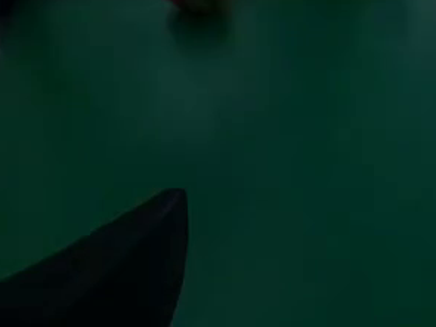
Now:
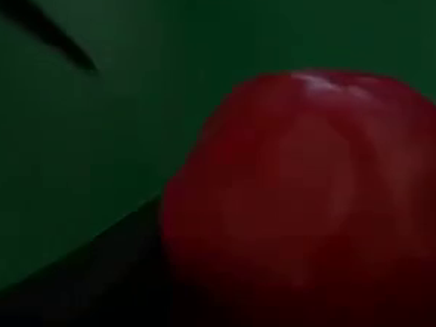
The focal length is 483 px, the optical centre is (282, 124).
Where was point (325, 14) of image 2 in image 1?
out of view
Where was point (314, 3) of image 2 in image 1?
out of view
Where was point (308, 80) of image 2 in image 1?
moved
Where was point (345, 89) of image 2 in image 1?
moved
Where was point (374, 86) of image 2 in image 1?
moved
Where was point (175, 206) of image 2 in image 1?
on the gripper
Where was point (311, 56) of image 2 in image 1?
out of view
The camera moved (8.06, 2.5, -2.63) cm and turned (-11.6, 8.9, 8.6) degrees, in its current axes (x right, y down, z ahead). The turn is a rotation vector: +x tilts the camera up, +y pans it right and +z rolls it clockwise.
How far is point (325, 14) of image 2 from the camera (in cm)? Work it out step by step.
Match in image 1: out of view, so can't triangulate
Estimated depth ≈ 40.6 cm
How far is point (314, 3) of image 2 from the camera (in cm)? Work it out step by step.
Match in image 1: out of view, so can't triangulate
Estimated depth ≈ 41.3 cm
